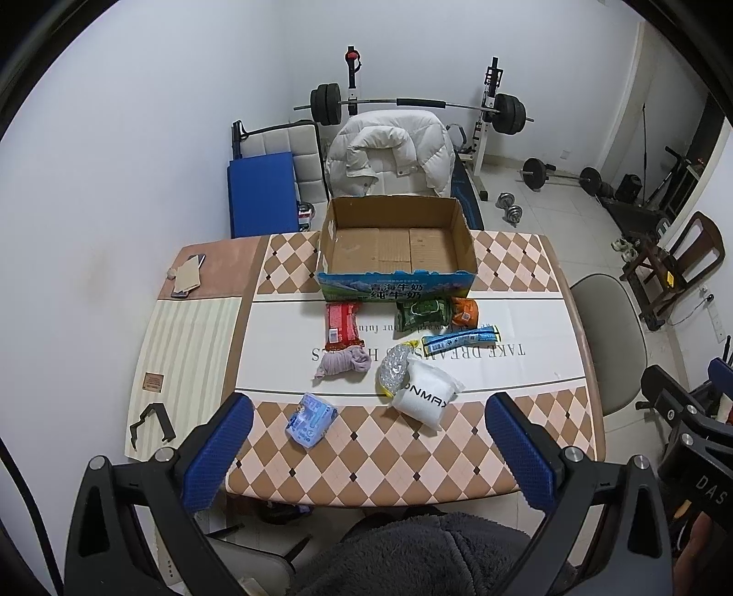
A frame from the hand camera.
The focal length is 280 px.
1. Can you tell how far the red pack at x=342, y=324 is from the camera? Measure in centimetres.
57
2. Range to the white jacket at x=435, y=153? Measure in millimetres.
1051
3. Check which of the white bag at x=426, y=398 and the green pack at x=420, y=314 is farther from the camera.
green pack
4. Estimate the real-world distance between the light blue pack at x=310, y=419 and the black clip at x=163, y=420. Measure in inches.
14
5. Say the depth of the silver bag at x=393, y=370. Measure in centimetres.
52
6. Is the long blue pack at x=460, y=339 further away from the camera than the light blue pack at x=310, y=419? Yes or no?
yes
